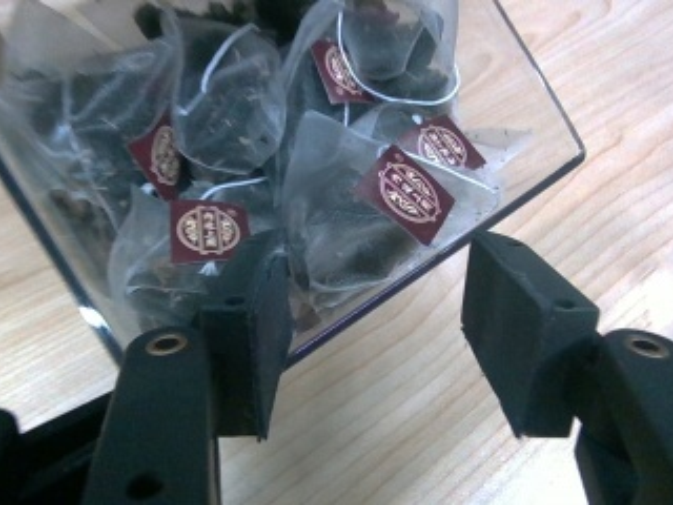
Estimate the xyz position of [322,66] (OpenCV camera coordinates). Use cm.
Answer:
(-0.4, -5.3, 12.8)

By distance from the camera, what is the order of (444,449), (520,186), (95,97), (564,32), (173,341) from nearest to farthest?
(173,341)
(95,97)
(444,449)
(520,186)
(564,32)

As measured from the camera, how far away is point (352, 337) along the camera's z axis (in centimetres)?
17.6

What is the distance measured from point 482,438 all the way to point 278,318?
10.2 cm

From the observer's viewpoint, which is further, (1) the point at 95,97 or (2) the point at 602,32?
(2) the point at 602,32

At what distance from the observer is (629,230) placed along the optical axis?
208 millimetres

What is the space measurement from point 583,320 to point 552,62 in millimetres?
262

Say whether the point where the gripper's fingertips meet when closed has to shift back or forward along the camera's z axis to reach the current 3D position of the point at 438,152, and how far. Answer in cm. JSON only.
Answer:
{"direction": "forward", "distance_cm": 1.8}

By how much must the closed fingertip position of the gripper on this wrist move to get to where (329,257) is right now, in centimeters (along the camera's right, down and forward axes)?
(-1.2, -0.5, 0.7)

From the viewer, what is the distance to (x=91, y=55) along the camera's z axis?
12.0 centimetres

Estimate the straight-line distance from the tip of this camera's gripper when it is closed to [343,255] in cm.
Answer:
1.4

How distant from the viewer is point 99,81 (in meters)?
0.11

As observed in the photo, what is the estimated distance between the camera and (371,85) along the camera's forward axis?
133 millimetres

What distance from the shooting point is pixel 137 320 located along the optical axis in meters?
0.10

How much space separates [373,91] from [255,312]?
0.08 metres

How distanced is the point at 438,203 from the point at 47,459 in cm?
10.2

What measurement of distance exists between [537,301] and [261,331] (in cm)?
4.6

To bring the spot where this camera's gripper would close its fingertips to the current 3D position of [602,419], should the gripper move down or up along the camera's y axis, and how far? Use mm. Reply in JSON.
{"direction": "down", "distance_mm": 19}

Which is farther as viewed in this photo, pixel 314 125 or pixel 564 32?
pixel 564 32

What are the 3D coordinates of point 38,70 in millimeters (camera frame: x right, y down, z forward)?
(-77, -47, 116)

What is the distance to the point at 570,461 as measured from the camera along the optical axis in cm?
15.2

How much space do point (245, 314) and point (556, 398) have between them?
2.15 inches

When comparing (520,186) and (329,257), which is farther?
(520,186)

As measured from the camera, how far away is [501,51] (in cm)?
28.7

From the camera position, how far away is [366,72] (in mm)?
132

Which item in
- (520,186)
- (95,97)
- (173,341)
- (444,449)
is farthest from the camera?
(520,186)

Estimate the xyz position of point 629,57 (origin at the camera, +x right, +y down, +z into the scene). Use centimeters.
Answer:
(18.5, -12.3, 28.5)
